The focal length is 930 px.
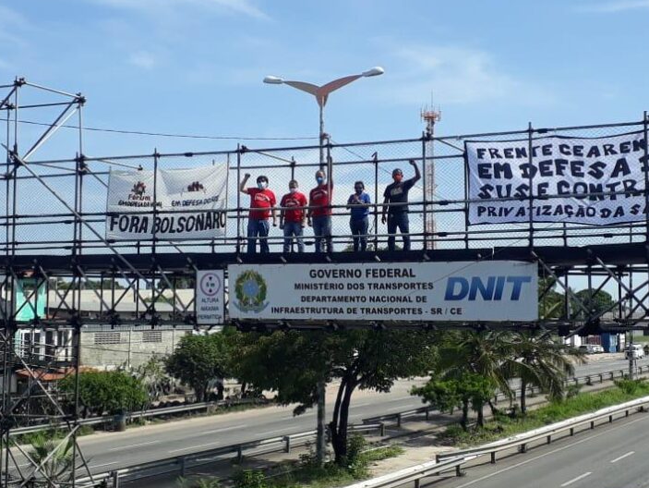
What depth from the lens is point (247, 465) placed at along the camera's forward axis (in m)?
31.0

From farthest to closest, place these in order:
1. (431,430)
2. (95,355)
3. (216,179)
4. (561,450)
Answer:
(95,355), (431,430), (561,450), (216,179)

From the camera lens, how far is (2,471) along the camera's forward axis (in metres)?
18.9

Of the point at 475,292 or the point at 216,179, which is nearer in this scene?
the point at 475,292

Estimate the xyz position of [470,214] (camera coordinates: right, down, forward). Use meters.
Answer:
(2.58, -0.51, 16.37)

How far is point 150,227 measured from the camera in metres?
19.8

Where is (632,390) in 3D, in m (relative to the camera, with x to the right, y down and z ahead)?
(17.76, 8.44, 52.92)

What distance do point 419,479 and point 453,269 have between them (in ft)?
38.0

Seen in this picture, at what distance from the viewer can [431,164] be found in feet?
60.9

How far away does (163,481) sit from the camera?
1114 inches

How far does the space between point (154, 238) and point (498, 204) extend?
747 centimetres

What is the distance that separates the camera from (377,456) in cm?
3254

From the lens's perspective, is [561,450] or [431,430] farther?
[431,430]

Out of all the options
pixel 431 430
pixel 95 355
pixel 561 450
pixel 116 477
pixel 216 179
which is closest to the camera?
pixel 216 179

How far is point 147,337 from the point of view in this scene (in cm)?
5868

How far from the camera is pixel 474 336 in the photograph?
131ft

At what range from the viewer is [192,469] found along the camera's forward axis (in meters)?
29.9

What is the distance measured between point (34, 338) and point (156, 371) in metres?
11.8

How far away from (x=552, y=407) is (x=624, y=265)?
30839mm

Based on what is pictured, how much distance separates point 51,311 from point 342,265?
760cm

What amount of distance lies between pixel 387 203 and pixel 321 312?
2381 millimetres

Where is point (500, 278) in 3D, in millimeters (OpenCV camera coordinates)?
(3057, 601, 16022)
